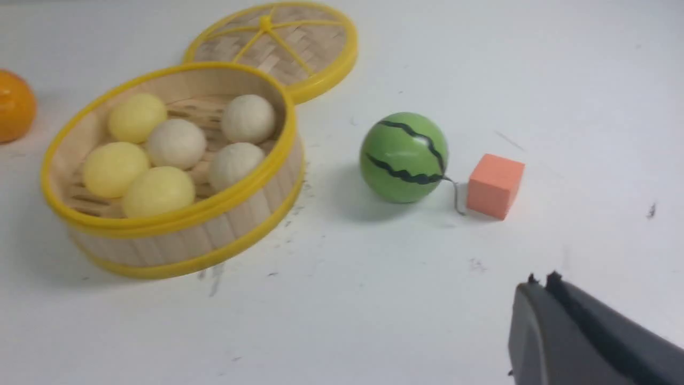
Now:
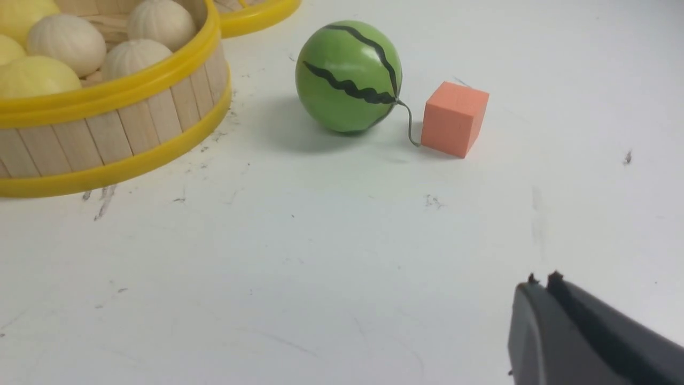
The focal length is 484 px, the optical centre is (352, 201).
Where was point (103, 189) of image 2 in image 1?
[214, 267]
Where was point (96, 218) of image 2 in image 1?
[215, 293]
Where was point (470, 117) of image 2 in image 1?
[507, 190]
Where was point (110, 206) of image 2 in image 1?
[221, 282]
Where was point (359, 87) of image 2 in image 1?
[412, 174]
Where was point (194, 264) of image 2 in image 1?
[292, 332]
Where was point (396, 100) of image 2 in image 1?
[443, 177]
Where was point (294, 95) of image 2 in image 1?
[356, 164]
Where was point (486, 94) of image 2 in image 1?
[522, 164]
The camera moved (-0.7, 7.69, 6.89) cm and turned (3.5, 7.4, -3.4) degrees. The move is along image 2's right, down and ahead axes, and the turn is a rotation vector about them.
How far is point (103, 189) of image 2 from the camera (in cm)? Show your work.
Match in image 1: (214, 267)
Lens distortion: small
Without the rotation = (214, 267) rotated by (-3.5, -7.4, 3.4) degrees = (137, 291)
Parallax in y = 291 - 189 = 102 px
Pixels from centre = 291 - 201 = 90 px
Depth = (focal length × move down - pixels from centre × move ahead) / parallax = (484 × 7.69 - 90 × 6.89) / 102 = (3721.96 - 620.1) / 102 = 3101.86 / 102 = 30.4 cm
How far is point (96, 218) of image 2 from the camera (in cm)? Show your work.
Match in image 1: (215, 293)
Lens distortion: small
Without the rotation = (215, 293) rotated by (-3.5, -7.4, 3.4) degrees = (136, 318)
Parallax in y = 318 - 218 = 100 px
Pixels from centre = 318 - 201 = 117 px
Depth = (focal length × move down - pixels from centre × move ahead) / parallax = (484 × 7.69 - 117 × 6.89) / 100 = (3721.96 - 806.13) / 100 = 2915.83 / 100 = 29.2 cm
